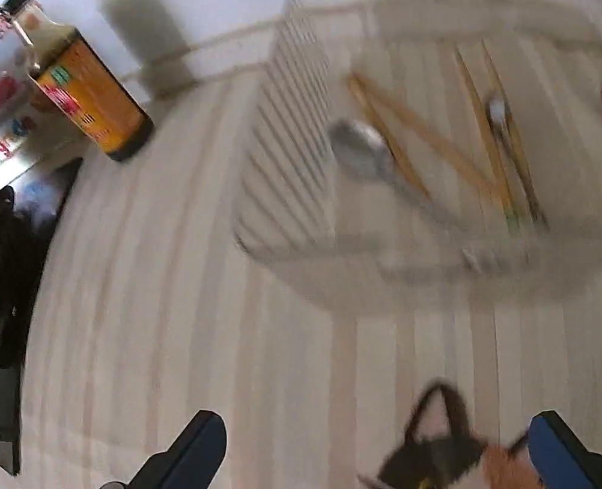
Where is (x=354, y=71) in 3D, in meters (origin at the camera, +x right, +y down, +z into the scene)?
(0.043, -0.167, 0.322)

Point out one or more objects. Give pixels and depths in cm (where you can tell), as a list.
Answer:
- striped cloth (401, 348): 19.9 cm
- dark sauce bottle (83, 91)

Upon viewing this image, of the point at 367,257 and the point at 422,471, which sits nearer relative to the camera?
the point at 367,257

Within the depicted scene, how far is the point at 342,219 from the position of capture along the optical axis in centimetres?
25.1

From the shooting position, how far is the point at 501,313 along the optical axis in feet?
0.61

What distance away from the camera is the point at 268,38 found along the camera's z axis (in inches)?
13.80

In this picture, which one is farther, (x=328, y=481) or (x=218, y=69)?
(x=218, y=69)

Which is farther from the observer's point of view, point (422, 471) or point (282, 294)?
point (282, 294)

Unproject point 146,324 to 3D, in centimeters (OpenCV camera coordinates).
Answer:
(-12.4, 5.8, 26.9)

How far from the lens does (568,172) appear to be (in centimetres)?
21.1

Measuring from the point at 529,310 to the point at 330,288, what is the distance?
0.12 m

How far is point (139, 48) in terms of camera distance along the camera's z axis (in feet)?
1.21

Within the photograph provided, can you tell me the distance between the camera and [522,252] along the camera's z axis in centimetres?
11.7

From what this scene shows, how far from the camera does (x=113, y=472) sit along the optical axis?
0.736 ft

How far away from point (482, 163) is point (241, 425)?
9.47 inches

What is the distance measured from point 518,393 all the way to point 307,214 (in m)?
0.18

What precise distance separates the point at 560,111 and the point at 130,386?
409 mm

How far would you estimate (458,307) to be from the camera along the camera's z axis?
19.8cm
